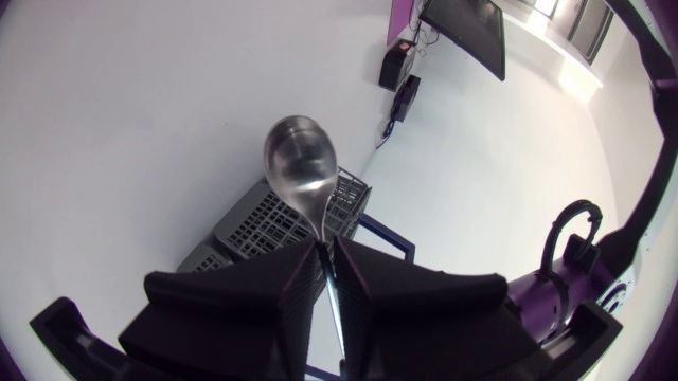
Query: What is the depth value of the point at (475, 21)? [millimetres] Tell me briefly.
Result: Roughly 684 millimeters from the viewpoint.
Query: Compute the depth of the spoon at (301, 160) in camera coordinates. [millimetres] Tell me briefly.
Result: About 96 millimeters.
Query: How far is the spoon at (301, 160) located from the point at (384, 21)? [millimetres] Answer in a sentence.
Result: It comes to 467 millimeters.
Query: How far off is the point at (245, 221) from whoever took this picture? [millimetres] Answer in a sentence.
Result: It's roughly 239 millimeters from the lens.
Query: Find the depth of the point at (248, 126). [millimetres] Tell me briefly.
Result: Maybe 220 millimeters.
